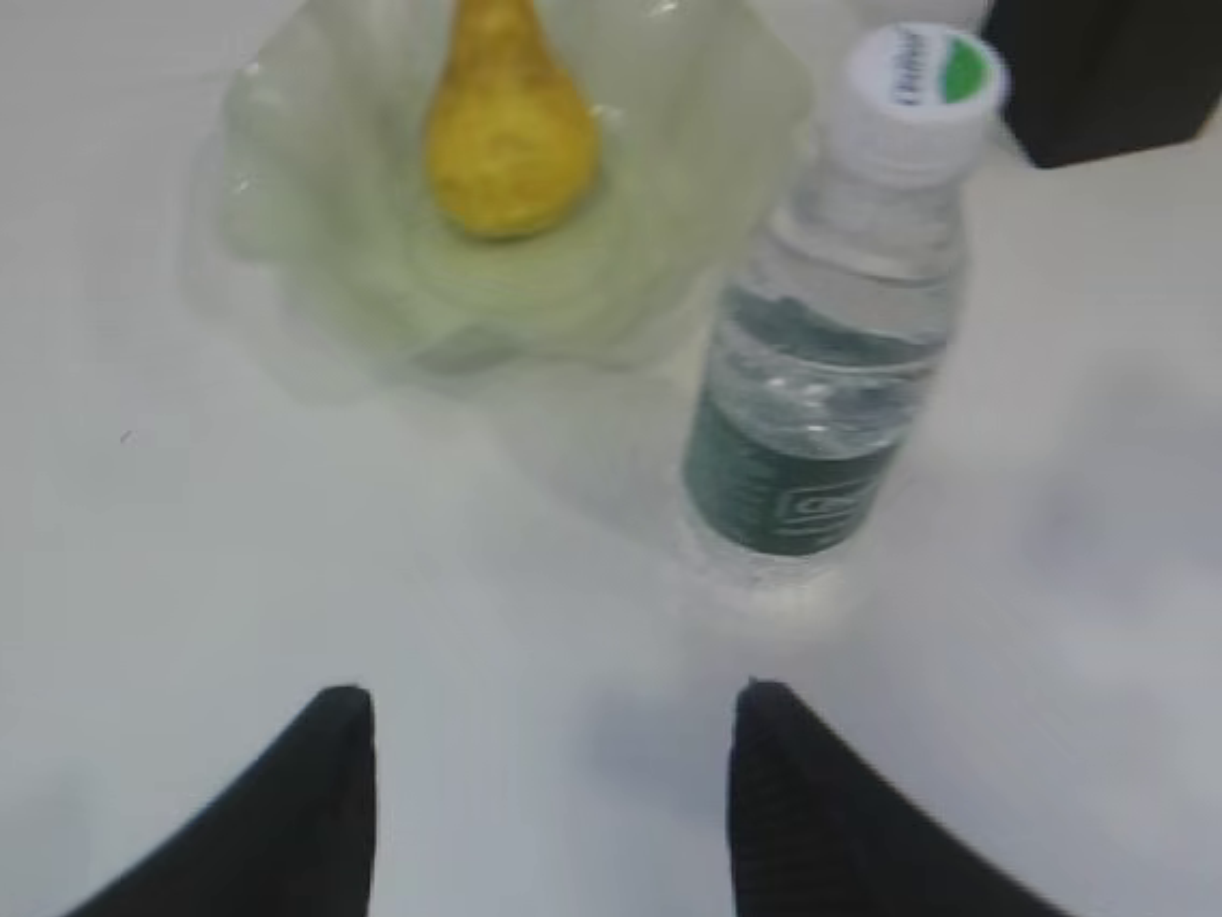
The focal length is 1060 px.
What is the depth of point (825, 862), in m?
0.09
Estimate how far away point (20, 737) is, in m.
0.33
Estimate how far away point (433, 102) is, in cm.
39.5
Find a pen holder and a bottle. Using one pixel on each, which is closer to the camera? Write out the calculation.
Pen holder: at (1115, 74), depth: about 40.0 cm
Bottle: at (825, 367), depth: about 24.9 cm
Compare the depths: 24.9 < 40.0
Closer: bottle
